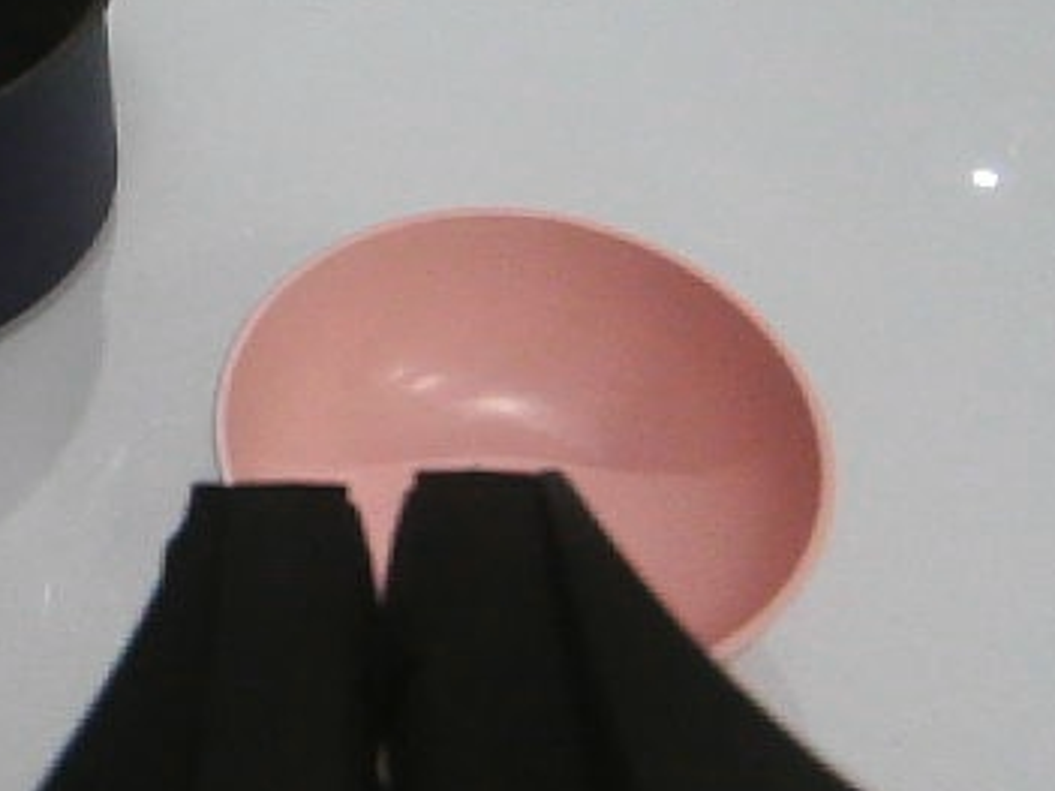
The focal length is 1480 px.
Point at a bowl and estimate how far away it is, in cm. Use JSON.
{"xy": [512, 341], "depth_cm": 38.9}
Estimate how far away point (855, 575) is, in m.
0.367
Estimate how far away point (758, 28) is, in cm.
54.8
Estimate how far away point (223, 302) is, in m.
0.429
